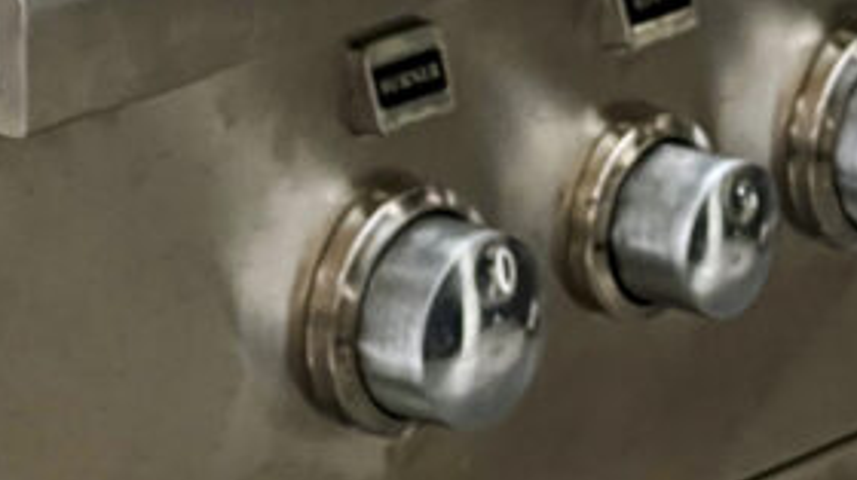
the grill control knob at pixel (417, 316) grip opening ... 0.06 meters
depth to the grill control knob at pixel (417, 316) ... 1.58 meters
